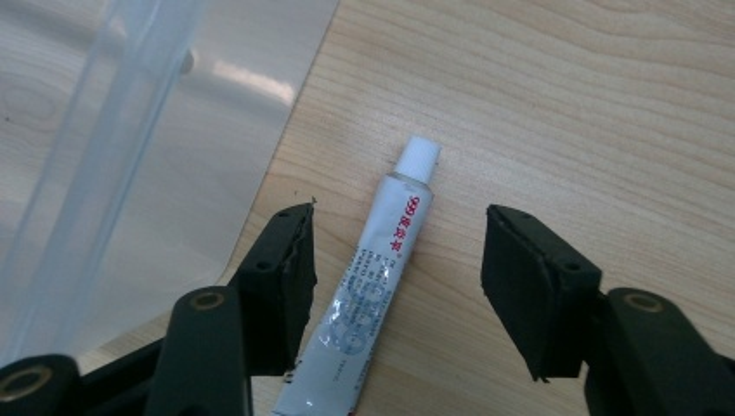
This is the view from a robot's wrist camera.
the point at <425, 368> observed depth ... 161mm
the point at <682, 260> ↔ the small white tube at <382, 260> distance ... 126mm
the small white tube at <382, 260> camera depth ... 145mm
